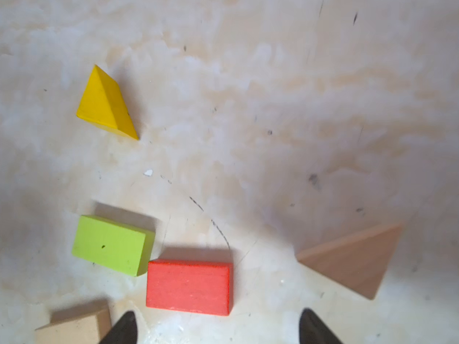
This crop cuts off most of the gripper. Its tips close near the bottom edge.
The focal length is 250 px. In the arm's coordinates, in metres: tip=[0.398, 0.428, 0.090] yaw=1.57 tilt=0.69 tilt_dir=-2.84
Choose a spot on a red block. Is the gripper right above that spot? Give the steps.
Red block: pixel (186, 285)
Going straight down, the gripper lands at: (240, 291)
Offset right in the image ≈ -0.033 m
Offset up in the image ≈ 0.004 m
Image right, in the arm's axes = (cos(yaw), sin(yaw)) = (cos(1.57), sin(1.57)) = (0.001, 1.000)
Image up, in the arm's axes = (-sin(yaw), cos(yaw)) = (-1.000, 0.001)
Move = offset right * image right + offset up * image up = -0.033 * (0.001, 1.000) + 0.004 * (-1.000, 0.001) = (-0.004, -0.033) m
Target = tip + move = (0.398, 0.428) + (-0.004, -0.033) = (0.394, 0.395) m
Distance to move = sqrt((-0.004)^2 + (-0.033)^2) = 0.033 m
Lined up (within 0.02 m)? 0.033 >= 0.02, so no
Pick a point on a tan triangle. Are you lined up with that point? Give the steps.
Tan triangle: pixel (352, 259)
Going straight down, the gripper lands at: (240, 291)
Offset right in the image ≈ 0.062 m
Offset up in the image ≈ 0.023 m
Image right, in the arm's axes = (cos(yaw), sin(yaw)) = (cos(1.57), sin(1.57)) = (0.001, 1.000)
Image up, in the arm's axes = (-sin(yaw), cos(yaw)) = (-1.000, 0.001)
Move = offset right * image right + offset up * image up = 0.062 * (0.001, 1.000) + 0.023 * (-1.000, 0.001) = (-0.023, 0.062) m
Target = tip + move = (0.398, 0.428) + (-0.023, 0.062) = (0.375, 0.490) m
Distance to move = sqrt((-0.023)^2 + 0.062^2) = 0.066 m
Lined up (within 0.02 m)? 0.066 >= 0.02, so no
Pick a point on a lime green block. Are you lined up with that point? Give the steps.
Lime green block: pixel (114, 244)
Going straight down, the gripper lands at: (240, 291)
Offset right in the image ≈ -0.088 m
Offset up in the image ≈ 0.027 m
Image right, in the arm's axes = (cos(yaw), sin(yaw)) = (cos(1.57), sin(1.57)) = (0.001, 1.000)
Image up, in the arm's axes = (-sin(yaw), cos(yaw)) = (-1.000, 0.001)
Move = offset right * image right + offset up * image up = -0.088 * (0.001, 1.000) + 0.027 * (-1.000, 0.001) = (-0.027, -0.088) m
Target = tip + move = (0.398, 0.428) + (-0.027, -0.088) = (0.371, 0.340) m
Distance to move = sqrt((-0.027)^2 + (-0.088)^2) = 0.092 m
Lined up (within 0.02 m)? 0.092 >= 0.02, so no
